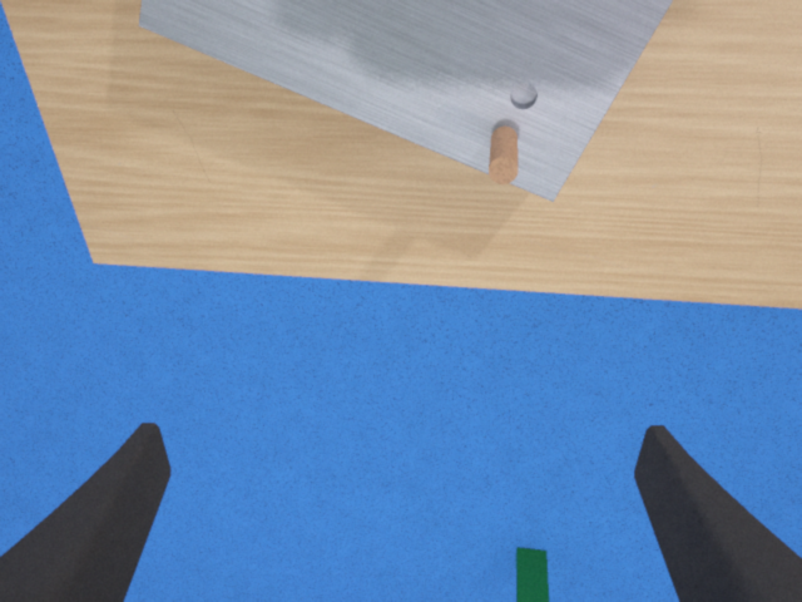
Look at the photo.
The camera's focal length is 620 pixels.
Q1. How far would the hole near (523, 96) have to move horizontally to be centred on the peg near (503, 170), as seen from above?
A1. 2cm

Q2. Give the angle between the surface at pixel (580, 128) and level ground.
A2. 0°

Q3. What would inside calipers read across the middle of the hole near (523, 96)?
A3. 1cm

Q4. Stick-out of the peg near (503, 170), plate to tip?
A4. 4cm

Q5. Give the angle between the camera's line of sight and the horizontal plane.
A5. 54°

